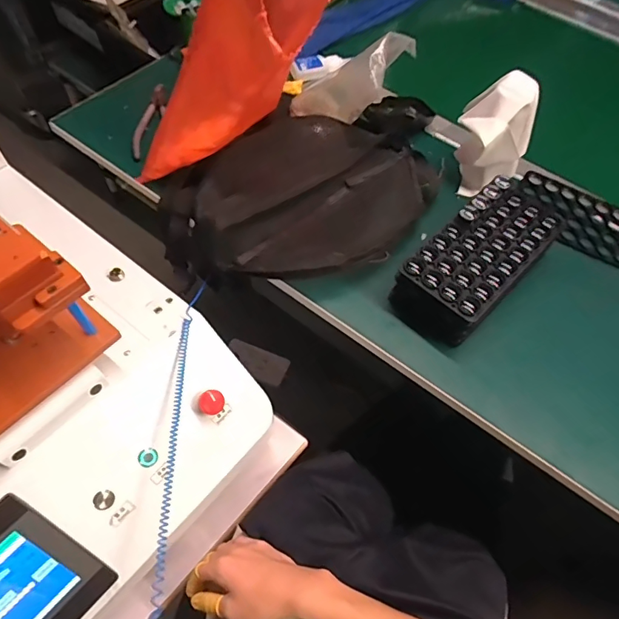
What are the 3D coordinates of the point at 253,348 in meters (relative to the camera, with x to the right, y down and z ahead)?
(-0.156, 0.115, 1.285)

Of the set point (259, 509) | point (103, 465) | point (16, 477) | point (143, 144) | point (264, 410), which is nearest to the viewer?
point (16, 477)

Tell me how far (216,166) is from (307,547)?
46.9 cm

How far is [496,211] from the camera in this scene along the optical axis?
0.542 m

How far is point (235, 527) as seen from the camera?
552 millimetres

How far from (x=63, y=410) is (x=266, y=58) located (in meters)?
0.391

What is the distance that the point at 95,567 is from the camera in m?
0.457

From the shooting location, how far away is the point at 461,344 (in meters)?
0.503

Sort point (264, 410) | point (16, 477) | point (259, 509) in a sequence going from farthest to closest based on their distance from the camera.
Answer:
point (264, 410)
point (259, 509)
point (16, 477)

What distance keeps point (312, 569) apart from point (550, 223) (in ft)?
1.532

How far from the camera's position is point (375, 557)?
505 millimetres

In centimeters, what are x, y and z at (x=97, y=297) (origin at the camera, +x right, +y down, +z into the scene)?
(-24.9, -1.1, 55.1)

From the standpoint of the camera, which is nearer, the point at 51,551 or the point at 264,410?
the point at 51,551

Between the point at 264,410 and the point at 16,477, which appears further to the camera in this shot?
the point at 264,410

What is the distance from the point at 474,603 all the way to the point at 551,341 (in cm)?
32.4

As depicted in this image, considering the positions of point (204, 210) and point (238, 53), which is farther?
point (204, 210)

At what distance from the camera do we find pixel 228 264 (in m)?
0.554

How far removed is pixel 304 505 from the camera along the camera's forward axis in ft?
1.765

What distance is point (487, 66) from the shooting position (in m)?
1.121

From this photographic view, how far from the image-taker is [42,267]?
0.371 metres

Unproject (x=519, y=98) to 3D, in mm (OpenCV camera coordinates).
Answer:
(239, -235, 551)

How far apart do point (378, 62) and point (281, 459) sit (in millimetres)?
530

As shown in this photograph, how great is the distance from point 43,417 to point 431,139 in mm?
608
